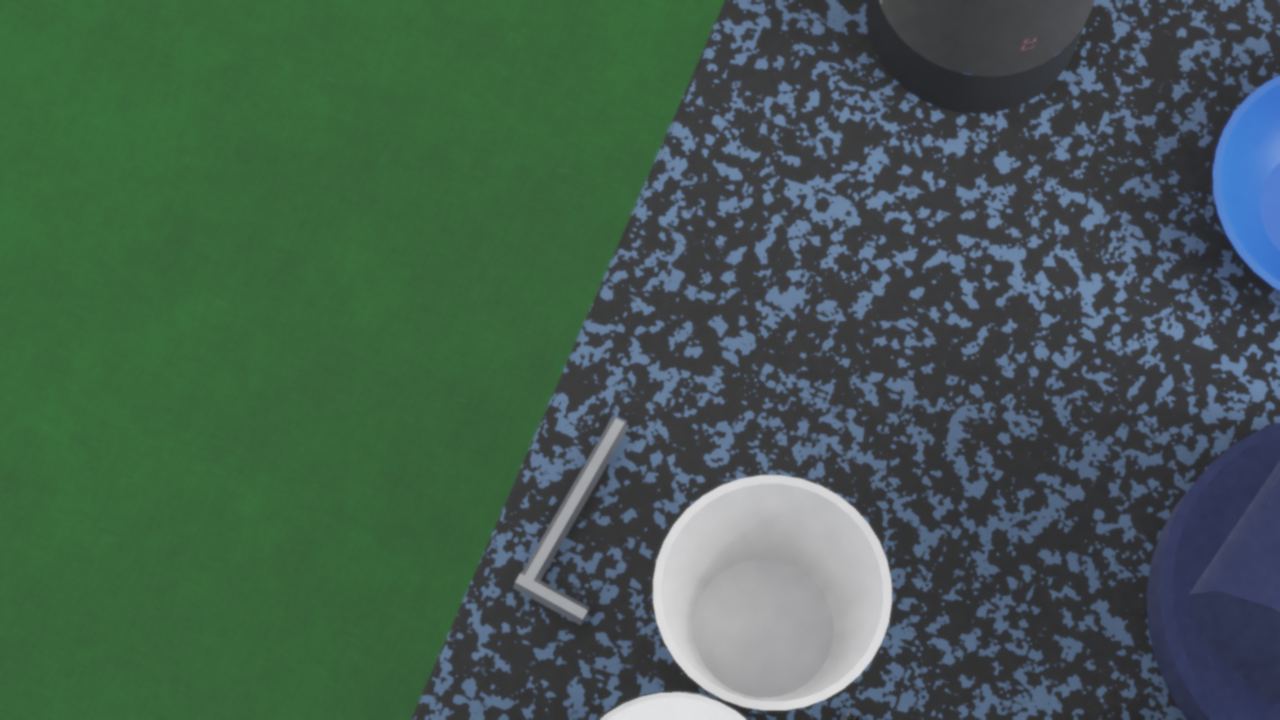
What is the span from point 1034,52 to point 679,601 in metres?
0.252

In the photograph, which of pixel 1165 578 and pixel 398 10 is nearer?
pixel 1165 578

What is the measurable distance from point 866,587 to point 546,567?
13.0 centimetres

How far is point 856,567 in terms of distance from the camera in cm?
98.0

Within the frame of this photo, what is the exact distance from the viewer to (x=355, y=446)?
1.704 metres

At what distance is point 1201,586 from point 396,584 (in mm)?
852

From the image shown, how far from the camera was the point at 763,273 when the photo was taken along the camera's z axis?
41.94 inches

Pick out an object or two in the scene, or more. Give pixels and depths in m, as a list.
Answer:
- hex key (564, 524): 1.030 m

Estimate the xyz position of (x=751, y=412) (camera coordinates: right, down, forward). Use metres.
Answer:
(0.044, 0.021, 1.049)

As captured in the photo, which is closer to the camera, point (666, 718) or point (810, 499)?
point (666, 718)

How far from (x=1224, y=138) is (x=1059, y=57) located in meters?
0.072

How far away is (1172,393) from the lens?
1.051 m

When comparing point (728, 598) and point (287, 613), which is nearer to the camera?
point (728, 598)

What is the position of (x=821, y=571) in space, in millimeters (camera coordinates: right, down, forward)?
(69, 80, 1014)

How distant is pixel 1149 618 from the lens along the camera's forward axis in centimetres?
101.8

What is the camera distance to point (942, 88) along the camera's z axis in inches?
41.95

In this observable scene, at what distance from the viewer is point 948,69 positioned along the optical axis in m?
1.046

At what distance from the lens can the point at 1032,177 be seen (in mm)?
1076
